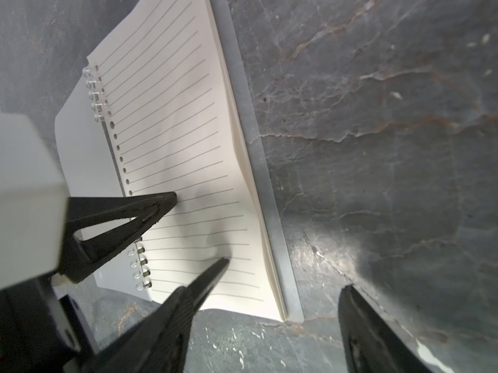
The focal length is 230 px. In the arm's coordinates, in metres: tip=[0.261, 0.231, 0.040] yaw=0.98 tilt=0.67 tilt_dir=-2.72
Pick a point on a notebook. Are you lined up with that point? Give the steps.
Notebook: pixel (272, 217)
Spot straight below the gripper: (301, 261)
Gap right in the image: about -0.018 m
Gap up in the image: about 0.019 m
Image right, in the arm's axes = (cos(yaw), sin(yaw)) = (cos(0.98), sin(0.98)) = (0.557, 0.830)
Image up, in the arm's axes = (-sin(yaw), cos(yaw)) = (-0.830, 0.557)
Move = gap right * image right + gap up * image up = -0.018 * (0.557, 0.830) + 0.019 * (-0.830, 0.557) = (-0.026, -0.004) m
Goal = tip + move = (0.261, 0.231) + (-0.026, -0.004) = (0.235, 0.227) m
Length of the move = sqrt((-0.026)^2 + (-0.004)^2) = 0.026 m
Lined up (within 0.02 m)? 0.026 >= 0.02, so no
